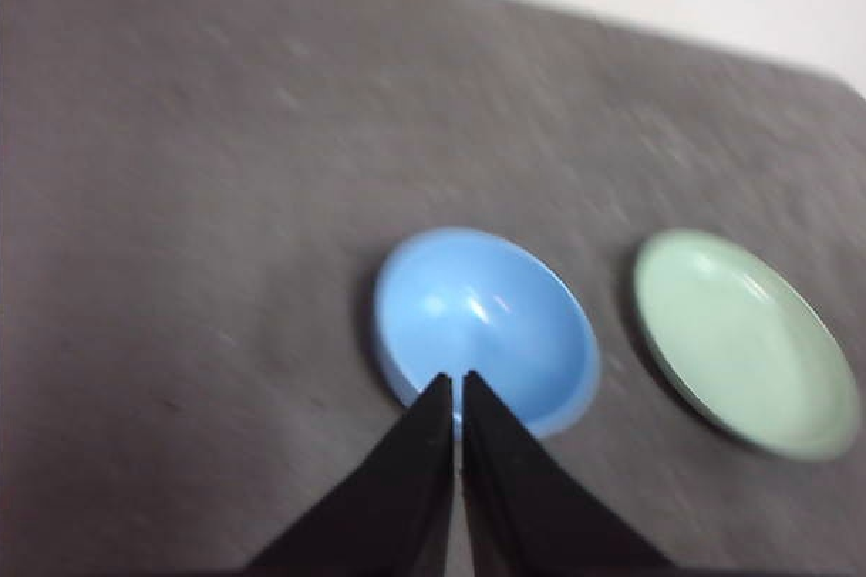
Compute the distance from the fingertips to the blue bowl at pixel column 465, row 300. Answer in a sentence.
From the fingertips, the distance to the blue bowl at pixel column 465, row 300 comes to 0.297 m.
